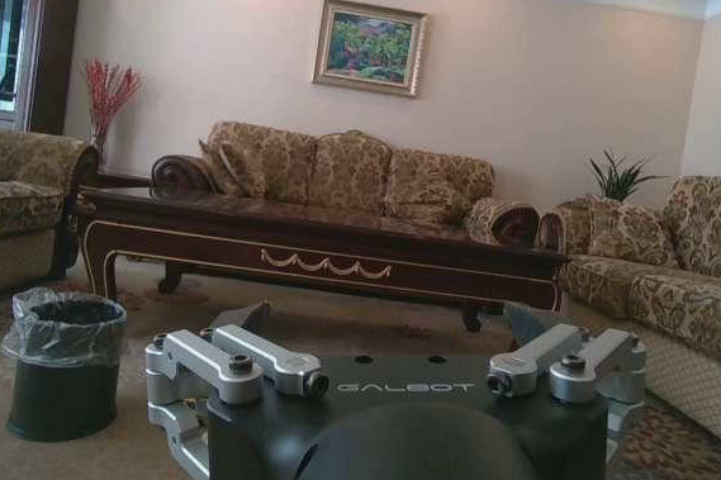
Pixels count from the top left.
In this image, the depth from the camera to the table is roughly 1.70 metres.
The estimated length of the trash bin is 0.34 metres.
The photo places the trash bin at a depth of 1.06 metres.
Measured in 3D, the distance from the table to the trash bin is 0.83 metres.
